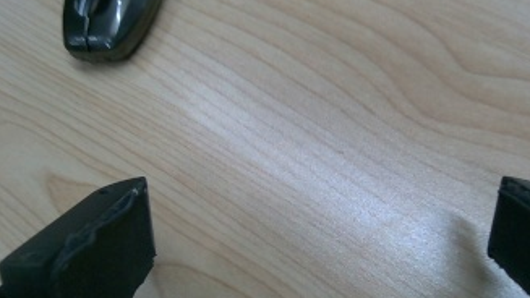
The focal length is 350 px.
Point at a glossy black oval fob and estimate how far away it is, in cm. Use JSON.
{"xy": [112, 0], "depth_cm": 14.3}
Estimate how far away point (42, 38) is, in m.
0.16
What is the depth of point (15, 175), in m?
0.14
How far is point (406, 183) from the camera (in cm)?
11.7
